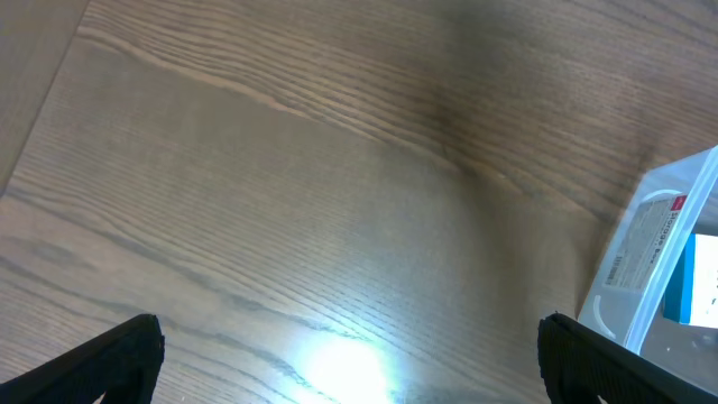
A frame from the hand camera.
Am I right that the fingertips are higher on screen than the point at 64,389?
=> Yes
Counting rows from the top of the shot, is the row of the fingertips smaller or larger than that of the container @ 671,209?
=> Larger
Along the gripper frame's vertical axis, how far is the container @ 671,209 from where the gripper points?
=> 5.2cm down
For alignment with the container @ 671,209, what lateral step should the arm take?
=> 23.4cm right
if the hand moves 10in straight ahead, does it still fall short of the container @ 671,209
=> No
